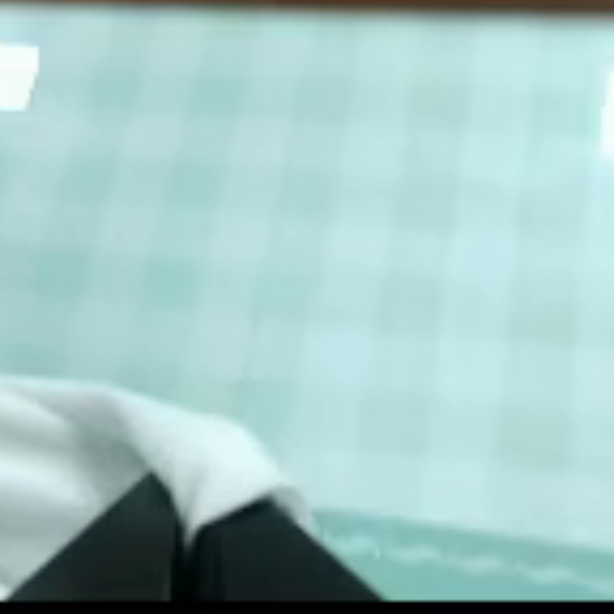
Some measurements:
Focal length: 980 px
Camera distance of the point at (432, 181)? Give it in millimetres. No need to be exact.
646
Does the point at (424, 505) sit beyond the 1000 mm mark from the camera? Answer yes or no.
No.
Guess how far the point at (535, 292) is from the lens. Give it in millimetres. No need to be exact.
607
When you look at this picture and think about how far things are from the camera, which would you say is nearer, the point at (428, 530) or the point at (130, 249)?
point at (428, 530)
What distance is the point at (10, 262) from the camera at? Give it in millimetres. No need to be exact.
650
